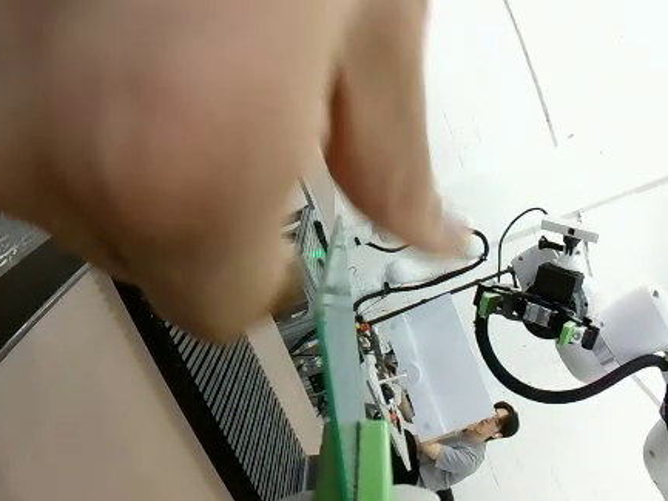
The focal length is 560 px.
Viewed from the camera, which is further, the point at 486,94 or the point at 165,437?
the point at 486,94

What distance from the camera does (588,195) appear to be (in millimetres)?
4166

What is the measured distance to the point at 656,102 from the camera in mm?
3854

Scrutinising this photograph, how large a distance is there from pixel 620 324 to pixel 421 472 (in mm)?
2520

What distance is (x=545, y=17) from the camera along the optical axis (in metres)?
3.690

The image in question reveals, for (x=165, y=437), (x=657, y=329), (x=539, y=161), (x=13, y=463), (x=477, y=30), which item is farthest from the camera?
(x=539, y=161)

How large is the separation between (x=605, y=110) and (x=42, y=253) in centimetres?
440.2

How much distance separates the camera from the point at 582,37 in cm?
373.0

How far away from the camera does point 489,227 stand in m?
4.303

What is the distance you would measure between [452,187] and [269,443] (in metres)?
3.830

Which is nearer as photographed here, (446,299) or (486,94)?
(446,299)

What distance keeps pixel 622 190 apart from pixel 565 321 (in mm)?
4138

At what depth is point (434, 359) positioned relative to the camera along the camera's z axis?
8.264ft

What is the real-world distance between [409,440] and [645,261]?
296.0cm

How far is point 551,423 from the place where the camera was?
385.3 centimetres

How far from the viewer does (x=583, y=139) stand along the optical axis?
4.016 meters

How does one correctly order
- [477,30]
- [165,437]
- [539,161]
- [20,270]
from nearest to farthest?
[20,270] → [165,437] → [477,30] → [539,161]

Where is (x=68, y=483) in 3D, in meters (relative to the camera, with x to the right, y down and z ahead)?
(-0.149, 0.129, 0.271)

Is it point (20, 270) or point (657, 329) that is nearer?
point (20, 270)

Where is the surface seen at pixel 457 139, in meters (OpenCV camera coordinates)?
(0.921, -0.835, 4.067)

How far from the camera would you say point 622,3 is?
141.57 inches

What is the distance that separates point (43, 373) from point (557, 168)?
4336 millimetres

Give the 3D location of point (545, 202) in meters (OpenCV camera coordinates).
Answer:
(1.668, -0.398, 4.211)
